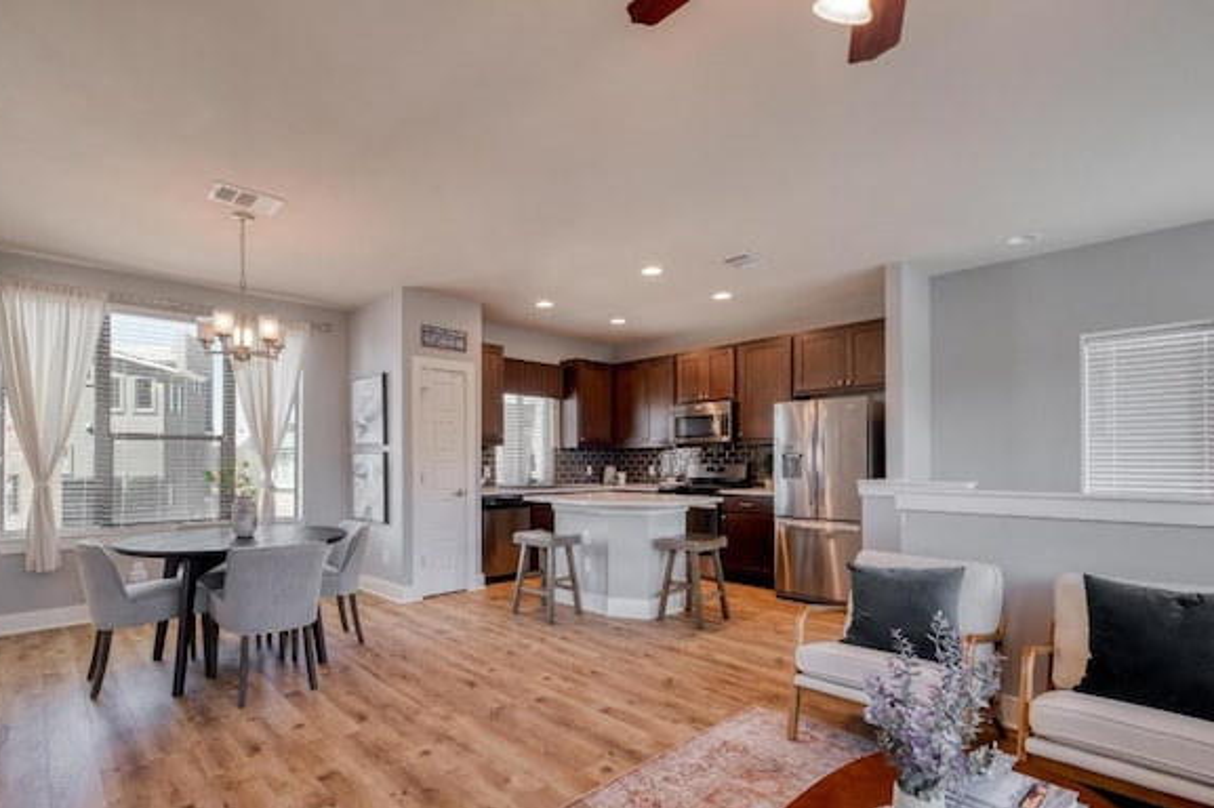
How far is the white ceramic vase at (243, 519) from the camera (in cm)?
383.2
